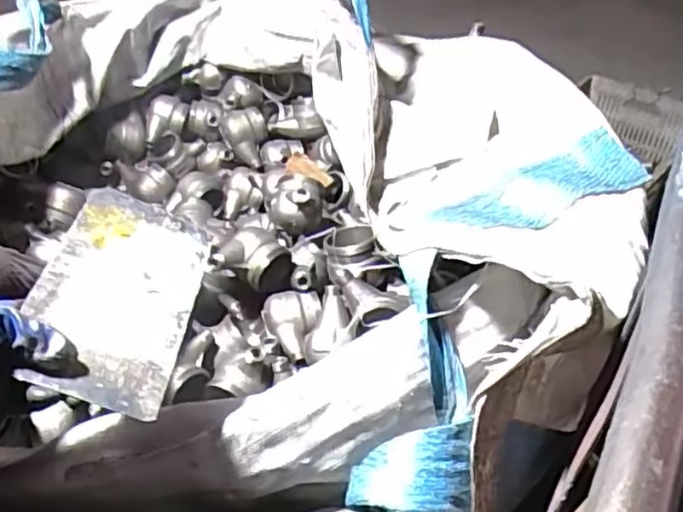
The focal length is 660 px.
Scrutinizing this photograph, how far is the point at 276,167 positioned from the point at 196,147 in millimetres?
180

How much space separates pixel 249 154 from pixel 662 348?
3.390ft

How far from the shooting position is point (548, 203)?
2.381 feet

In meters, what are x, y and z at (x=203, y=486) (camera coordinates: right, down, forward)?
(-0.118, 0.196, 0.552)

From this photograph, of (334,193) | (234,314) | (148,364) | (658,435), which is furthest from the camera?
(334,193)

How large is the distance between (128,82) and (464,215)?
2.639 ft

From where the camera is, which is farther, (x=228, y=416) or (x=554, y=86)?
(x=554, y=86)

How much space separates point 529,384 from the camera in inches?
23.33

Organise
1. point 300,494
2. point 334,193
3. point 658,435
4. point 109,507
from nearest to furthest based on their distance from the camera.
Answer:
point 658,435
point 109,507
point 300,494
point 334,193

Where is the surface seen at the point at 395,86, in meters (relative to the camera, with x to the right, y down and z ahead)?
(0.088, -0.281, 1.121)

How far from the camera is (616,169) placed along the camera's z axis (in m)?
0.76

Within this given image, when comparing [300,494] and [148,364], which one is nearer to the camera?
[148,364]

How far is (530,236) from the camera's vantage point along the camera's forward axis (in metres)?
0.70

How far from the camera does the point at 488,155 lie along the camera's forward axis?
822 mm

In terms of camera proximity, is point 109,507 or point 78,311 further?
point 109,507

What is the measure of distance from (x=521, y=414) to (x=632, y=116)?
3.832ft

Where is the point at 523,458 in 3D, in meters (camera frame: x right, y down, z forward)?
(0.163, 0.182, 0.596)

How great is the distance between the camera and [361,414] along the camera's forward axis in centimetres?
60.5

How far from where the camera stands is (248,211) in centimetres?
126.5

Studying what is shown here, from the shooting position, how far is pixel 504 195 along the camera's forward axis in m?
0.75

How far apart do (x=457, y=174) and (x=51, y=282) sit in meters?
0.51

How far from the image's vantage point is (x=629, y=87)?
149.9 cm

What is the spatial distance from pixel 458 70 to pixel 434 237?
0.44 metres
